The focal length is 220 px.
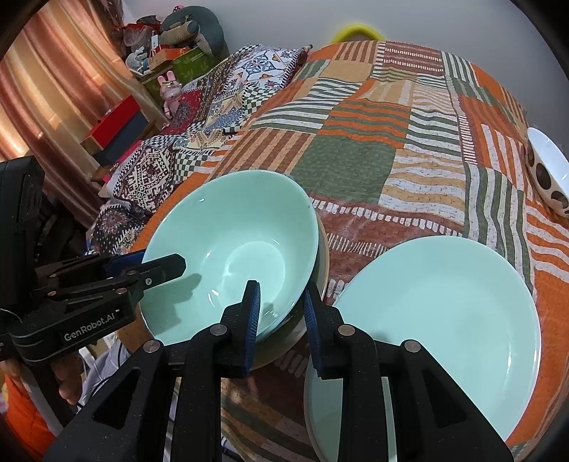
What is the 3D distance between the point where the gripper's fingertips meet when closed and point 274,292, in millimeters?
28

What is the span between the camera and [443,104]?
9.51 inches

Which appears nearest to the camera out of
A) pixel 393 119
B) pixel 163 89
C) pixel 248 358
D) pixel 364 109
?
pixel 248 358

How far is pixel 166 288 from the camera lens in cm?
16.3

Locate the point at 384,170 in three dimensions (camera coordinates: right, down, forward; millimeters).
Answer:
(111, -69, 205)

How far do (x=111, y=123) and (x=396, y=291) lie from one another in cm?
101.4

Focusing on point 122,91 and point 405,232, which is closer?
point 405,232

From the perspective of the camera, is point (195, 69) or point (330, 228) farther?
point (195, 69)

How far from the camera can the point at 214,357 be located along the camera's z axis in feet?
0.206

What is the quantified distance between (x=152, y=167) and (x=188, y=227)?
0.528m

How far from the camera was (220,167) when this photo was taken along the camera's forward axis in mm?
296

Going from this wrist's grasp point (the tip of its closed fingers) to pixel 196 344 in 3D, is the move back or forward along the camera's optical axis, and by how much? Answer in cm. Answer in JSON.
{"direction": "back", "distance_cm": 6.3}

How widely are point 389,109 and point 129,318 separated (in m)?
0.371

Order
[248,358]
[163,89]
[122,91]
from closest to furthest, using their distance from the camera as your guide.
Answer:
[248,358]
[163,89]
[122,91]

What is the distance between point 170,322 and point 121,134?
36.13 inches

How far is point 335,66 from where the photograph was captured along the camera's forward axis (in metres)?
0.440

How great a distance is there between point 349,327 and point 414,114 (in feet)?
1.034

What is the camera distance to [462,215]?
139mm

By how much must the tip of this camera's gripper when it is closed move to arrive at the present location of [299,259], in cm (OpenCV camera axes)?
(1.3, -2.1, 1.6)

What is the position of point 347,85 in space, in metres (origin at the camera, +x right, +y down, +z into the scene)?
(0.146, -0.317, 0.367)

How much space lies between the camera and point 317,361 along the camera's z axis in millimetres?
67

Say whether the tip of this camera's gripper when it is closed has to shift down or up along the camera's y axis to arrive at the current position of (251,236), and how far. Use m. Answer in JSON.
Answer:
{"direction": "up", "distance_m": 0.036}

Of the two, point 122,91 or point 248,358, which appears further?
point 122,91

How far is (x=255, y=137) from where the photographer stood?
0.981 feet

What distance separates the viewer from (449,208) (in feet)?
0.479

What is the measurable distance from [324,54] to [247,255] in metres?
0.672

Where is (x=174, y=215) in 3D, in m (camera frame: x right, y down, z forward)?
(-0.092, -0.018, 0.180)
